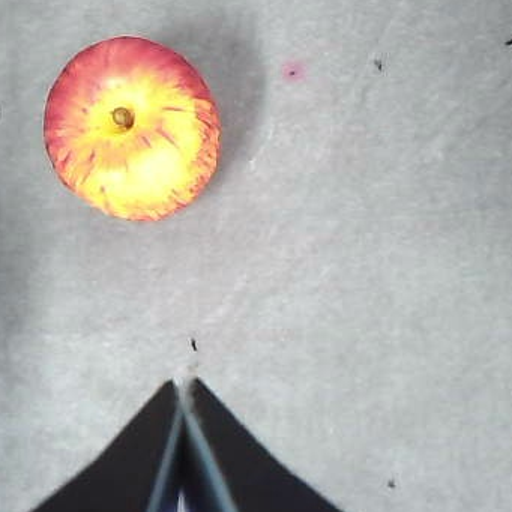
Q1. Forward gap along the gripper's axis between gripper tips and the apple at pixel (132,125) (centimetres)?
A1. Looking down the gripper's axis, the fingertips are behind the apple at pixel (132,125) by 15.5 centimetres.

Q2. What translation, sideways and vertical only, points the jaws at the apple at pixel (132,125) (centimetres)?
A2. For the TCP to aim directly at the apple at pixel (132,125), the required in-plane correction is 2.1 centimetres to the left and 2.8 centimetres up.

